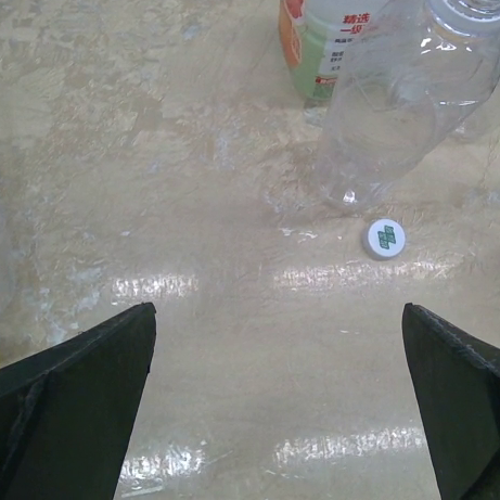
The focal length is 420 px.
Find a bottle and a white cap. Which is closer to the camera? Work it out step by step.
Bottle: at (425, 65), depth ≈ 15.9 cm
White cap: at (384, 239), depth ≈ 31.1 cm
Comparison: 15.9 < 31.1
Answer: bottle
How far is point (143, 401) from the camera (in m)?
0.280
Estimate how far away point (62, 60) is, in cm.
32.1
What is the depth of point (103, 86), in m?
0.320
